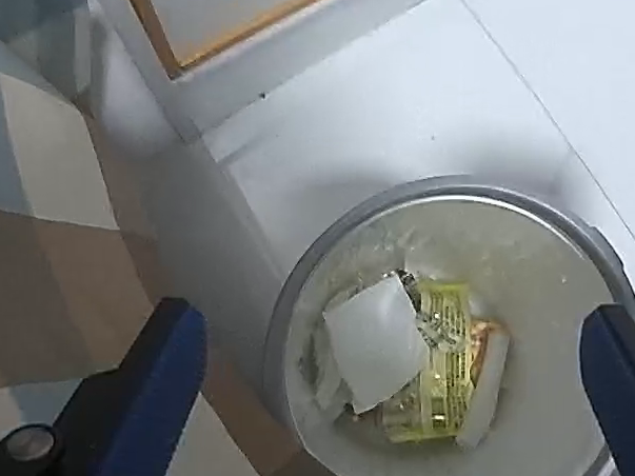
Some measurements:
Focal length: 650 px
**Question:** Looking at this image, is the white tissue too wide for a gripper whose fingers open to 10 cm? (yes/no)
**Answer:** No.

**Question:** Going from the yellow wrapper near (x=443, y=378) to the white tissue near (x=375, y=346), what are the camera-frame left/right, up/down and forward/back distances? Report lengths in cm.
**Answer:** 5 cm left; 3 cm up; 1 cm back.

